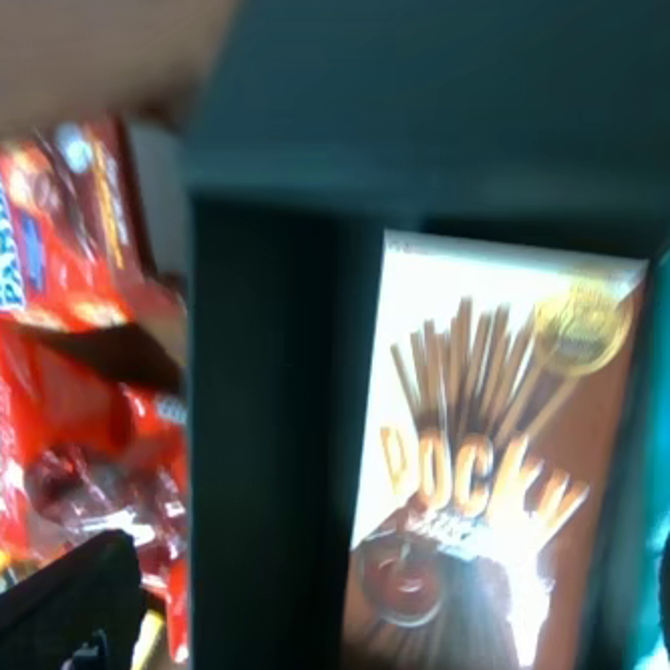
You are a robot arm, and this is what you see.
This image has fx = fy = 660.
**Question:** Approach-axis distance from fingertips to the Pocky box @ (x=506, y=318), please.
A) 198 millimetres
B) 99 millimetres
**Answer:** B

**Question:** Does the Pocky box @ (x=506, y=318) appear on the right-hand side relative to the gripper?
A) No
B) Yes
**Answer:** B

